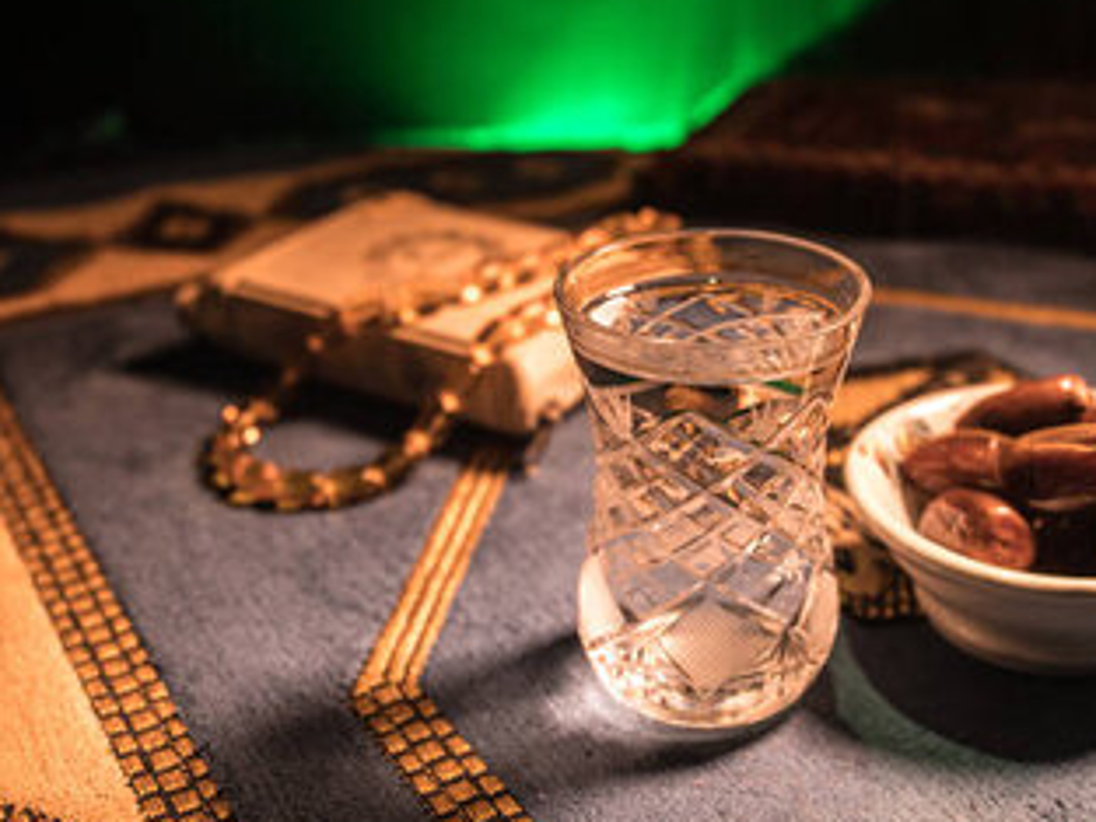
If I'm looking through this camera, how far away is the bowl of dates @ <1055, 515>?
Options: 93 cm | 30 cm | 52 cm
30 cm
